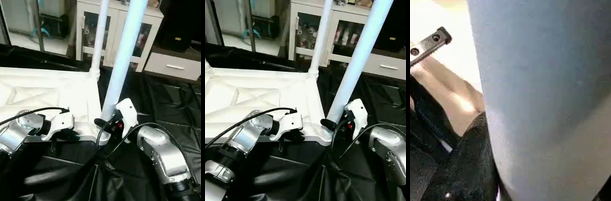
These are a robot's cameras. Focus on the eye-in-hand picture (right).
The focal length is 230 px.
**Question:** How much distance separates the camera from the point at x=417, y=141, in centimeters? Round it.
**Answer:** 22 cm

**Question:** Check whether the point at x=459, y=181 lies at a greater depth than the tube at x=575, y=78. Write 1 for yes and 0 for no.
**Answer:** 1

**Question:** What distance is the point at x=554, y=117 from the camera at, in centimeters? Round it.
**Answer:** 5 cm

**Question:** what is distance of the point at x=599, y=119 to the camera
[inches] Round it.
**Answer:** 2 in

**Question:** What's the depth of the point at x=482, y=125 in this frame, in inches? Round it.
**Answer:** 3 in

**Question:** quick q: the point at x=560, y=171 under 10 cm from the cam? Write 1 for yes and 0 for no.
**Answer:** 1

